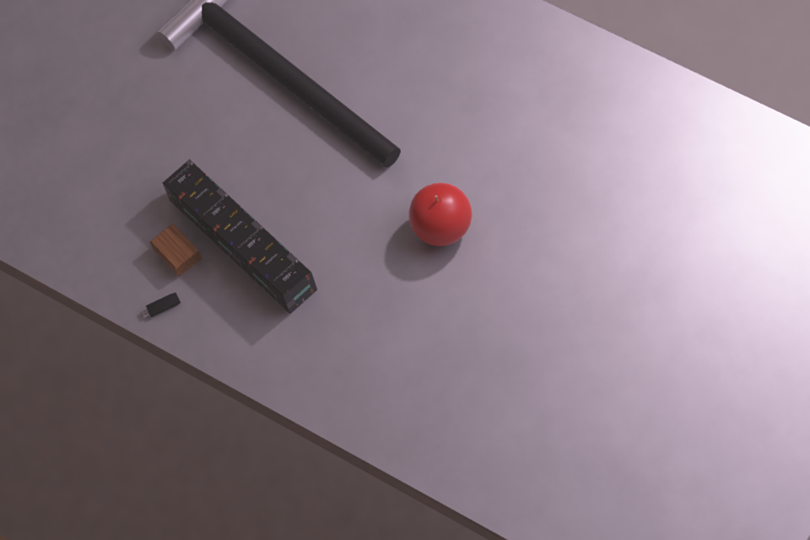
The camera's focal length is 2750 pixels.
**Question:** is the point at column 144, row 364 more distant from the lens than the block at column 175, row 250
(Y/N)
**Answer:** Y

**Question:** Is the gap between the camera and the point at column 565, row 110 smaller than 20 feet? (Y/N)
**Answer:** Y

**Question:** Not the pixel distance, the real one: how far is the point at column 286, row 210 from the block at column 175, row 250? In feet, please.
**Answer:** 0.4 feet

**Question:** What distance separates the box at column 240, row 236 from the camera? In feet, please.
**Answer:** 9.2 feet

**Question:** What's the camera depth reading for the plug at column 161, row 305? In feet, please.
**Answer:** 9.3 feet

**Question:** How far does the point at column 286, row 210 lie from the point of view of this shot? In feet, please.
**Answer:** 9.4 feet

